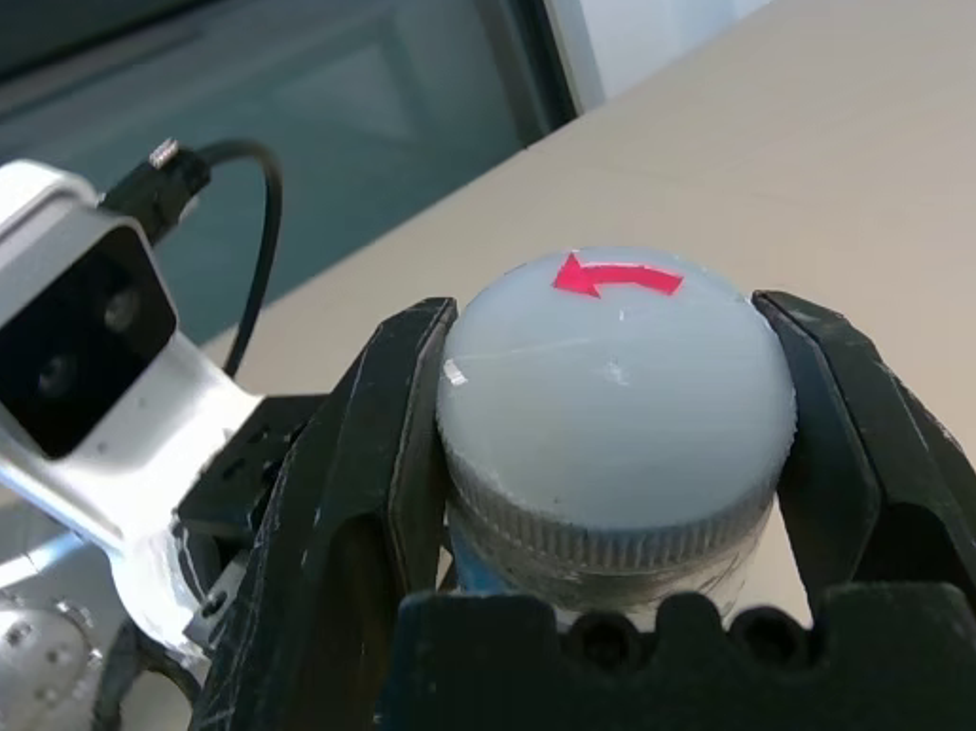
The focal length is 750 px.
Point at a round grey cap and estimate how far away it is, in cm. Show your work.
Position in the image: (614, 402)
Edge pixels: (442, 431), (793, 431)
Apparent size = 793 - 442 = 351 px
True size ~ 4.8 cm
Distance = focal length * true size / apparent size = 750 * 4.8 / 351 = 10.3 cm
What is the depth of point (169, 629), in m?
0.186
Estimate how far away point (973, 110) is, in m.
0.661
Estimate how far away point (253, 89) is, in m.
1.109
